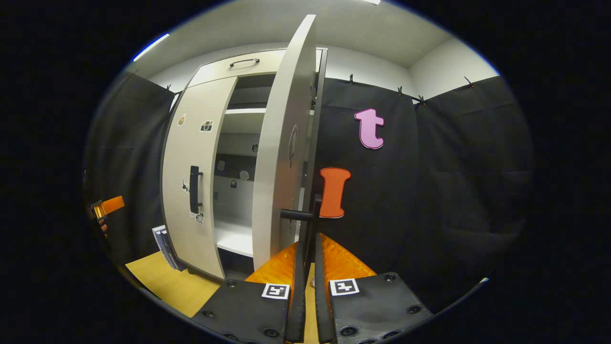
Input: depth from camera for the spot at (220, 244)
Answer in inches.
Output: 14.9 inches.
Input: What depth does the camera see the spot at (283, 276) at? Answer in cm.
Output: 7.6 centimetres.
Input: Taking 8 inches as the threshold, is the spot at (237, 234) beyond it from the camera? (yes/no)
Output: Yes.
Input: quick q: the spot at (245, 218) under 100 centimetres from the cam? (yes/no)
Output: Yes.
